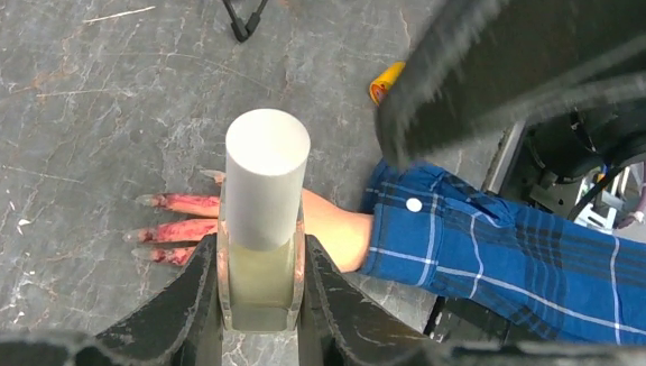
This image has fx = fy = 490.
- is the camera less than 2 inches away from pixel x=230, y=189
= No
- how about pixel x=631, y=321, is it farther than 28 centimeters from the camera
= Yes
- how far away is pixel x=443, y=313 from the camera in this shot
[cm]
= 43.2
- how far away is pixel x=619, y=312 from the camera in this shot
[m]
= 0.419
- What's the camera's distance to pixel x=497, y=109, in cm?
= 7.5
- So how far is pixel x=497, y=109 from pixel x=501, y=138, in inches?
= 18.6
